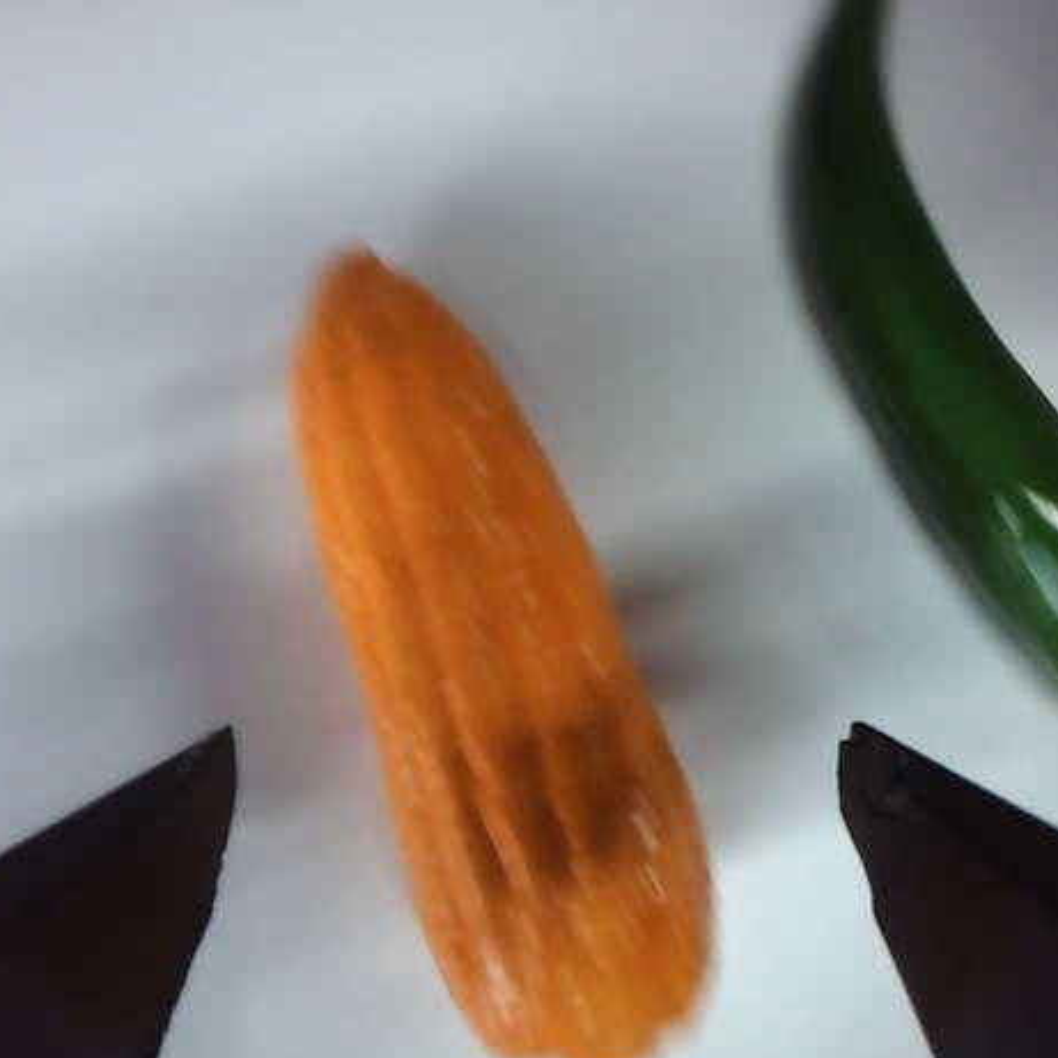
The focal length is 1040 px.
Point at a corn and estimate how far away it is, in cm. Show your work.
Location: (492, 691)
Endpoints: (363, 694), (620, 624)
Size in the image = sqrt((620 - 363)**2 + (694 - 624)**2) = 266 px
Actual size ~ 4.3 cm
Depth = focal length * actual size / size in the image = 1040 * 4.3 / 266 = 16.8 cm
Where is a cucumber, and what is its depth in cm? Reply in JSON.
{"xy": [983, 434], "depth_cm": 18.1}
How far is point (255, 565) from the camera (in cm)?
20.9
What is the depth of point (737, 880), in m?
0.210
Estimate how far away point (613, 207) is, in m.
0.217
